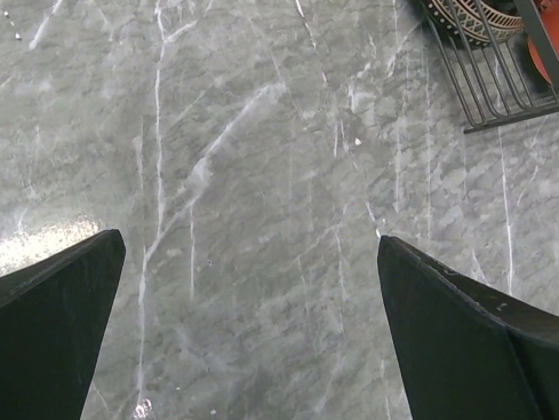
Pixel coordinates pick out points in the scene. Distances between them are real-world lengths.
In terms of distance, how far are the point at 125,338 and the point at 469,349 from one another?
223mm

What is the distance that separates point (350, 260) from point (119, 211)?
0.160 m

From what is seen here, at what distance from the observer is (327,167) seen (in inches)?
12.83

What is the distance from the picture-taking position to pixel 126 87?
285 mm

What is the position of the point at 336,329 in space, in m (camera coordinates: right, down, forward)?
(0.039, 0.080, 0.308)

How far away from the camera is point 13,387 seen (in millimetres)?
87

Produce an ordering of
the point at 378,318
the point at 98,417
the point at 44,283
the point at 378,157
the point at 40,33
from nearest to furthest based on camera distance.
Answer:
the point at 44,283
the point at 98,417
the point at 40,33
the point at 378,318
the point at 378,157

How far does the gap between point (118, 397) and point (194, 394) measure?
0.144 feet

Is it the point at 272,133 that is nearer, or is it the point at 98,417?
the point at 98,417

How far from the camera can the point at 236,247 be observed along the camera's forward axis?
0.963 feet

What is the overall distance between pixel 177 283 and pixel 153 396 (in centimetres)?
6.6

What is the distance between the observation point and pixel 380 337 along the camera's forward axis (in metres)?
0.318

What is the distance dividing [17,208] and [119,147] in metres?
0.068

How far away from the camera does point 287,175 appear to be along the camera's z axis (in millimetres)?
314

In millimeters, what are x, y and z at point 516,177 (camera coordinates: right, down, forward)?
(203, -28, 386)

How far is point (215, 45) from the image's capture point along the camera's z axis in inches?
12.28

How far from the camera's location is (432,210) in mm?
351

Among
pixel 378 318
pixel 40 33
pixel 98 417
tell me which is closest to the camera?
pixel 98 417

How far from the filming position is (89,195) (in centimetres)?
26.8

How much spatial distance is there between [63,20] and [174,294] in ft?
0.624

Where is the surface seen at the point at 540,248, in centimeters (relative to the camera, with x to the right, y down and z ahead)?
(21.9, 3.3, 38.1)

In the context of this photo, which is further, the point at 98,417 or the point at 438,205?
the point at 438,205
